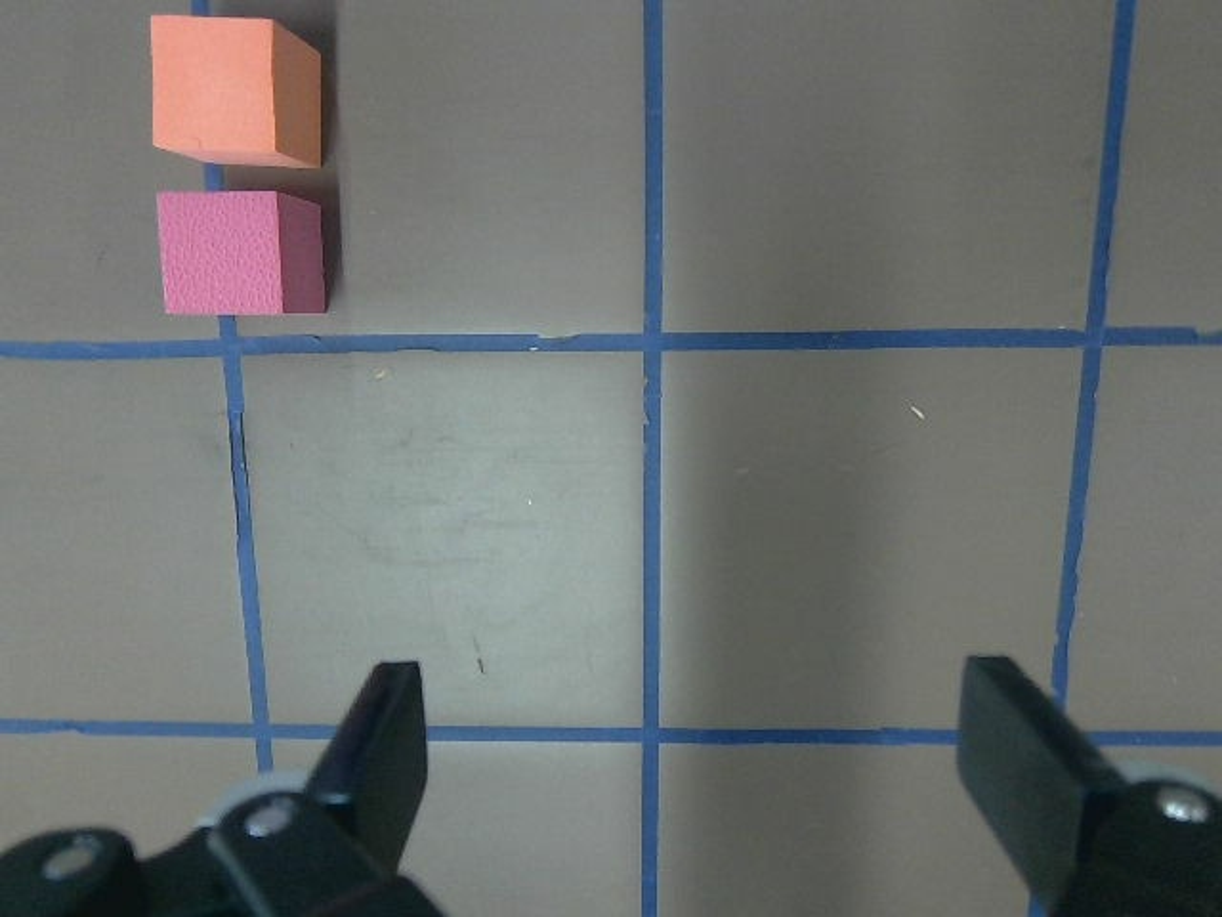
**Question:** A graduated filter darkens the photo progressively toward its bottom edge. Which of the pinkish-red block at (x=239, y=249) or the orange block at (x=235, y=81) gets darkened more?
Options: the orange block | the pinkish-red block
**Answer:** the pinkish-red block

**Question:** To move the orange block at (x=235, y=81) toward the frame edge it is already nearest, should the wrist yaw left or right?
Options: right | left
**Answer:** right

